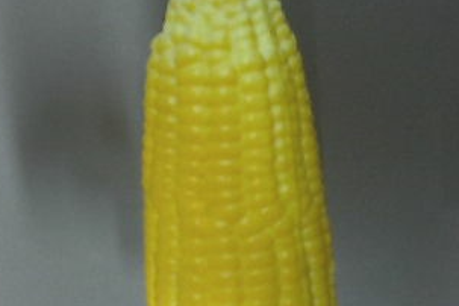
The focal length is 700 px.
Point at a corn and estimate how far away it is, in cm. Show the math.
Pixel: (238, 235)
Edges: (146, 208), (323, 200)
Apparent size = sqrt((323 - 146)**2 + (208 - 200)**2) = 177 px
True size ~ 4.3 cm
Depth = focal length * true size / apparent size = 700 * 4.3 / 177 = 17.0 cm
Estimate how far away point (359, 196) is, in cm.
20.5
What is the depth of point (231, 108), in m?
0.153
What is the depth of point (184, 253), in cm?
16.2
